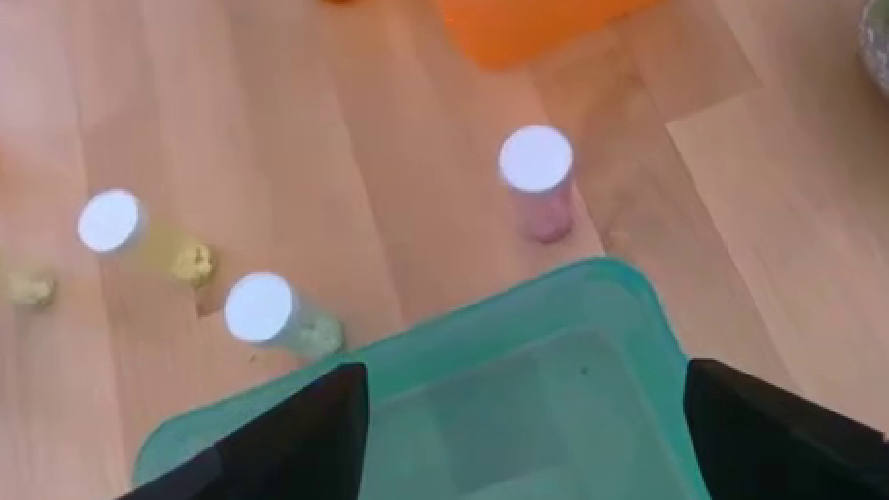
A sideways reach starts at the small pink bottle near (535, 158) and ends at the narrow bottle near (275, 320). Which image direction is that, right or left?
A) left
B) right
A) left
If the narrow bottle near (275, 320) tows the small pink bottle near (535, 158) behind it, which way is the pair heading in the image, right or left?
A) right
B) left
B) left
